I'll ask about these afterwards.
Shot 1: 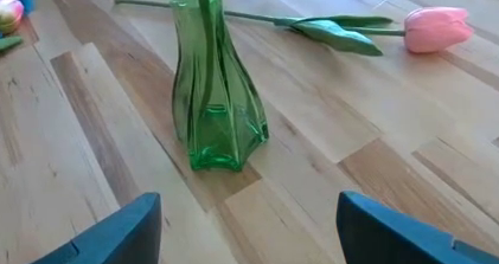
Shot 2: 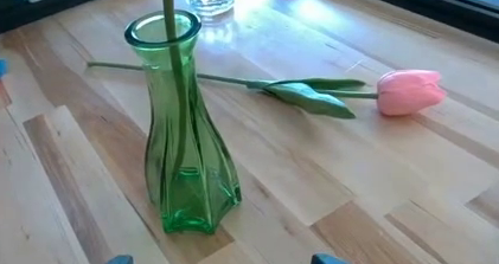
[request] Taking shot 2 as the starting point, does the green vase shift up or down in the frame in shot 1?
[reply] up
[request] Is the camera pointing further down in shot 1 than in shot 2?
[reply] yes
